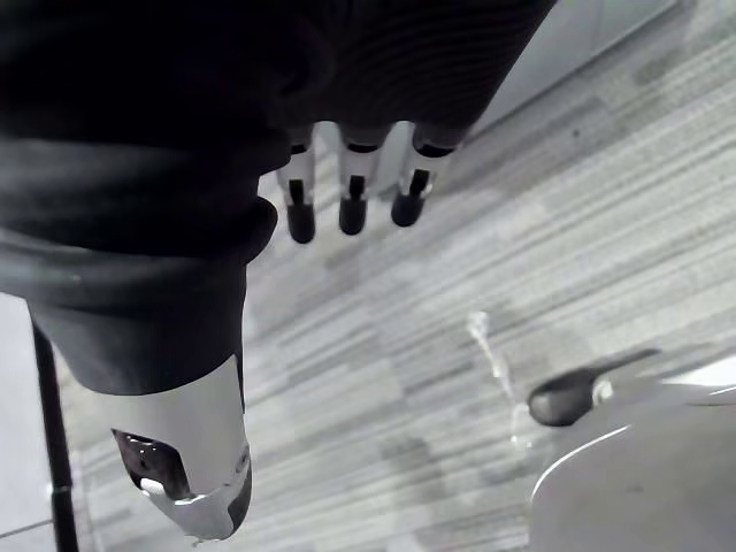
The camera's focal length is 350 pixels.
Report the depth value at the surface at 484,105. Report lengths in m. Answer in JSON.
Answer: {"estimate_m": 0.083}
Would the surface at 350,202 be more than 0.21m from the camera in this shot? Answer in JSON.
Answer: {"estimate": false}
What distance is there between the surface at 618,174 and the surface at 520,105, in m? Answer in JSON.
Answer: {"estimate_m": 0.179}
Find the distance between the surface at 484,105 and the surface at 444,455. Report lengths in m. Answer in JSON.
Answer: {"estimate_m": 0.581}
